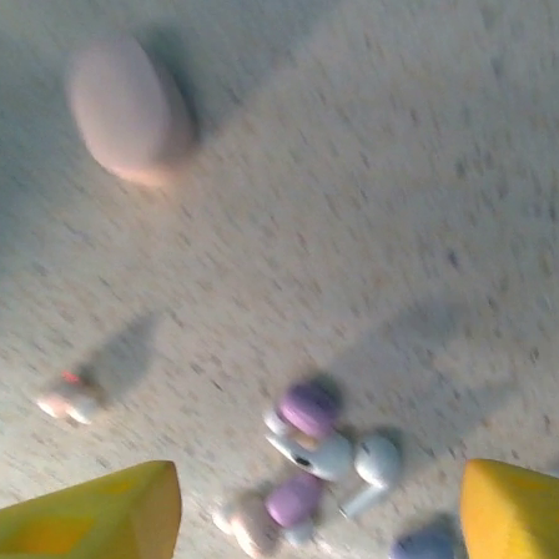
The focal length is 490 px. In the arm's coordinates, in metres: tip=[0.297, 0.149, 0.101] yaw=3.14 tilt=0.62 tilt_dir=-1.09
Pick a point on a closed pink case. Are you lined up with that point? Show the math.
Closed pink case: pixel (126, 106)
Spot straight below the gripper: (395, 419)
Error right in the picture ≈ -0.095 m
Error up in the picture ≈ 0.120 m
Picture right, in the arm's axes = (cos(yaw), sin(yaw)) = (cos(3.14), sin(3.14)) = (-1.000, 0.002)
Picture up, in the arm's axes = (-sin(yaw), cos(yaw)) = (-0.002, -1.000)
Move = error right × picture right + error up × picture up = -0.095 × (-1.000, 0.002) + 0.120 × (-0.002, -1.000) = (0.095, -0.120) m
Target = tip + move = (0.297, 0.149) + (0.095, -0.120) = (0.392, 0.029) m
Length of the move = √(0.095² + (-0.120)²) = 0.153 m
Lined up (within 0.02 m)? 0.153 ≥ 0.02, so no
